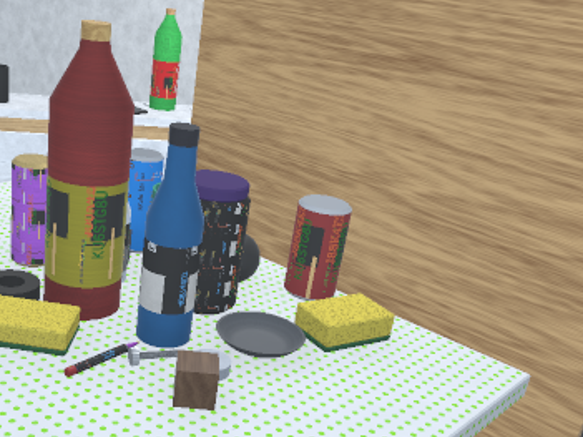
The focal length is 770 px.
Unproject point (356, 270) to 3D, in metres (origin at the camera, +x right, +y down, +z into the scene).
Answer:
(0.113, 0.092, 1.387)

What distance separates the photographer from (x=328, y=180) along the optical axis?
4.571 feet

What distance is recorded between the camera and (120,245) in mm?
834

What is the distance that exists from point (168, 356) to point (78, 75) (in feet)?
0.966

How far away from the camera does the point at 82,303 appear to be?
2.696 feet

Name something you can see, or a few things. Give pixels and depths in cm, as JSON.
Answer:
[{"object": "sponge", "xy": [25, 324], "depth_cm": 74.3}, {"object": "bottle", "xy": [171, 246], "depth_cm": 76.5}, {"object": "pen", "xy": [98, 359], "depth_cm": 74.2}, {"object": "block", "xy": [196, 379], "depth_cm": 69.3}]

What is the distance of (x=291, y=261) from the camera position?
38.42 inches

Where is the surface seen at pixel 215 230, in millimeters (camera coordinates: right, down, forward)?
(-84, 13, 853)

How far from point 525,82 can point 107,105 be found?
0.654 metres

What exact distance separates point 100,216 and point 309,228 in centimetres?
26.8

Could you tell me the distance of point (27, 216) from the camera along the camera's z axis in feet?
2.991

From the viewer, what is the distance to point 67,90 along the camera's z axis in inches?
29.96

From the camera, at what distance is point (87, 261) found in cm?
80.7

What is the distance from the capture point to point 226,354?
784mm

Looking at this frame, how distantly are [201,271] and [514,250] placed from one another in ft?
1.815
